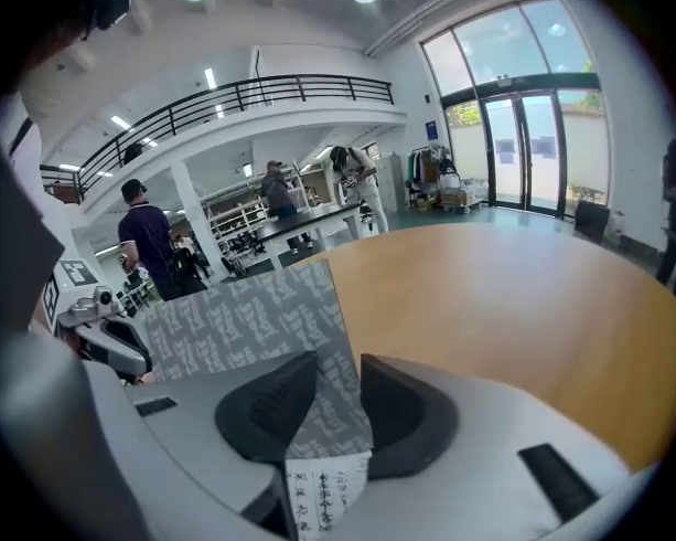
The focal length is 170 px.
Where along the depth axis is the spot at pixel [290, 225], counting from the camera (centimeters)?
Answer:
about 113.6 centimeters
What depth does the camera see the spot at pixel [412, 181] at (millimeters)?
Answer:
about 3740 millimeters
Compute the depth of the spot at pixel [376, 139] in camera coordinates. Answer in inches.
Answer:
about 177.7 inches
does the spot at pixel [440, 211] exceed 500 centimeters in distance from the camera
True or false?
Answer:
false
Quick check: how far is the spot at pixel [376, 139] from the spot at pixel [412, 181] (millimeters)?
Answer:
about 2207 millimeters
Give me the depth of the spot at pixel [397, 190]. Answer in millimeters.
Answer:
about 4466 millimeters
